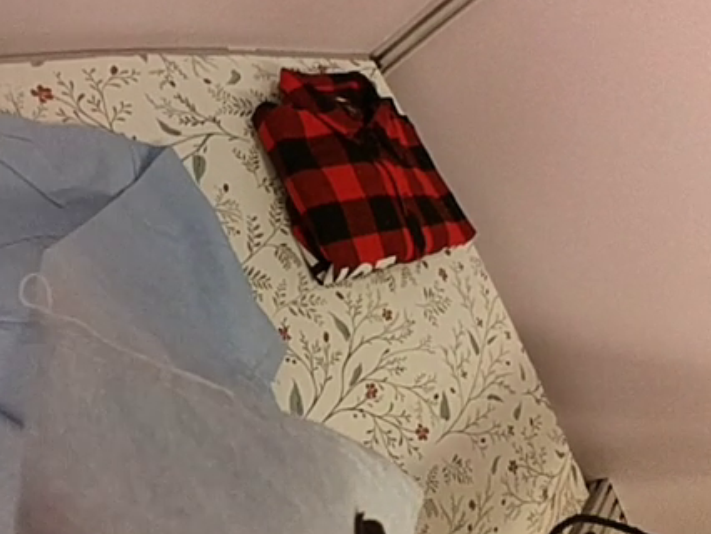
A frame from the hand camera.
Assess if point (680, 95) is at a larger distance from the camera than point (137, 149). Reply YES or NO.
YES
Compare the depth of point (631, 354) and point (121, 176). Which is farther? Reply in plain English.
Of point (631, 354) and point (121, 176), the one sitting further away is point (631, 354).
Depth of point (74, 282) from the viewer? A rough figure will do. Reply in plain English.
The distance from the camera to point (74, 282) comes out to 36 centimetres.
